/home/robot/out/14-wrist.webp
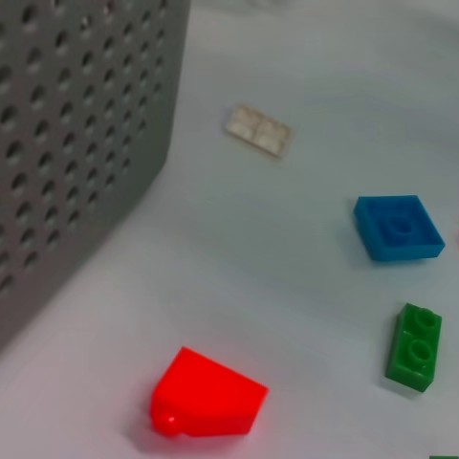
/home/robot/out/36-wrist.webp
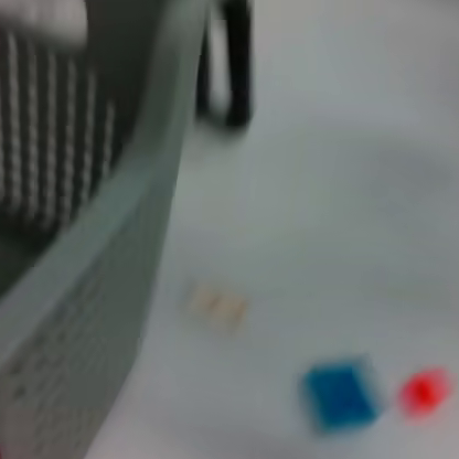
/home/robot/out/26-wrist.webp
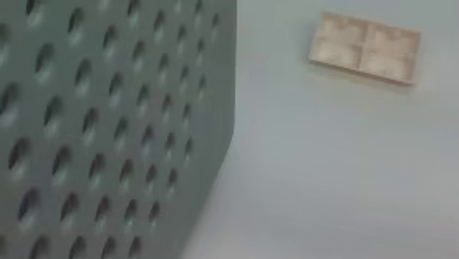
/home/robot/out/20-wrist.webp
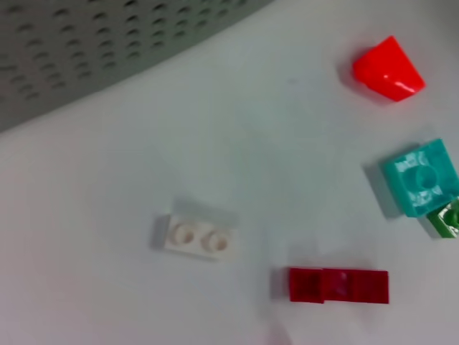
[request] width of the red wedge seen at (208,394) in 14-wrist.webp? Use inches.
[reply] 0.9
